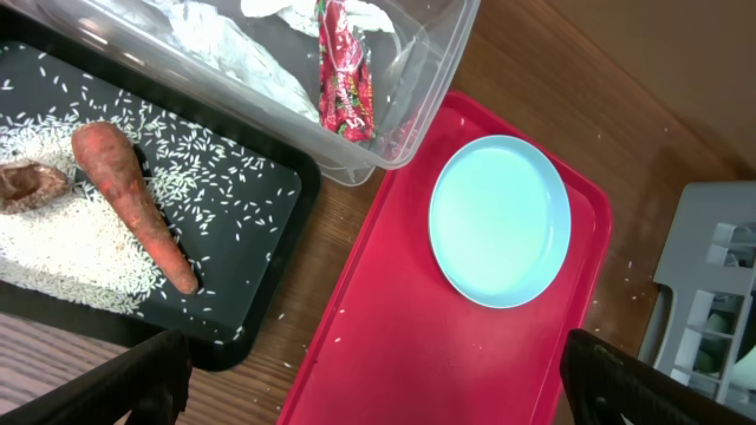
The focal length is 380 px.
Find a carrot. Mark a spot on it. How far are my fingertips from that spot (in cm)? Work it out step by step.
Where the fingertips would meet: at (374, 349), depth ≈ 9.5 cm
Carrot: at (103, 151), depth ≈ 27.1 cm
Ahead = object depth - fingertip depth = 27.1 - 9.5 = 17.6 cm
Right of the fingertips ≈ -19.6 cm
Down from the fingertips ≈ -7.8 cm
Straight-line distance = √(ahead² + right² + down²) = √(17.6² + (-19.6)² + (-7.8)²) = 27.5 cm
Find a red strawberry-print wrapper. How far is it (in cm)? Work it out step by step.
Position in the image: (345, 106)
Edges: (320, 71), (368, 70)
Apparent span = √((368 - 320)² + (71 - 70)²) = 48 px
Actual span ≈ 4.6 cm
Depth = focal length × actual span / apparent span = 380 × 4.6 / 48 = 36.4 cm
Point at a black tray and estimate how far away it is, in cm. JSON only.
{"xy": [242, 278], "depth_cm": 33.4}
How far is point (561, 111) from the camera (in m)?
0.47
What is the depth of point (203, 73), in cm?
24.5
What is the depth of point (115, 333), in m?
0.29
